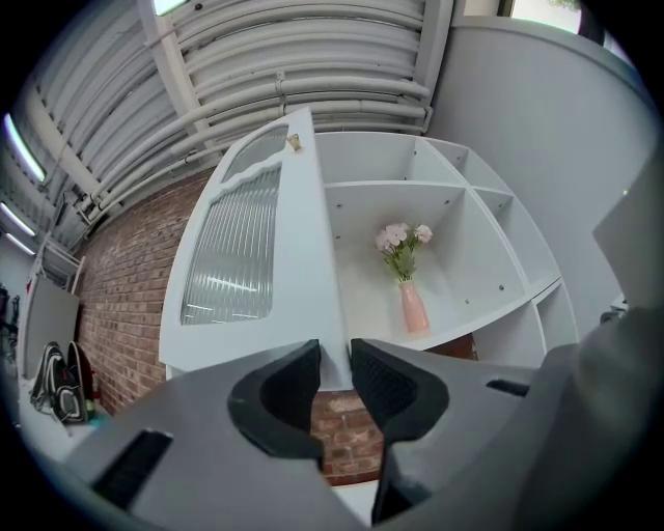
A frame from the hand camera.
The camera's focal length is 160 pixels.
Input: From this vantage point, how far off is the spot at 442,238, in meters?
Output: 0.465 meters
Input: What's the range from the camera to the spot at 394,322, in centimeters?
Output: 41.5 centimeters
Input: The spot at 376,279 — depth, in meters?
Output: 0.473 meters
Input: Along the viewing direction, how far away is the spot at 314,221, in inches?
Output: 5.8 inches
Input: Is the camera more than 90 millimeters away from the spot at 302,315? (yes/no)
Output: yes
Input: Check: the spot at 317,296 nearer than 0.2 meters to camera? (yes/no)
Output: yes
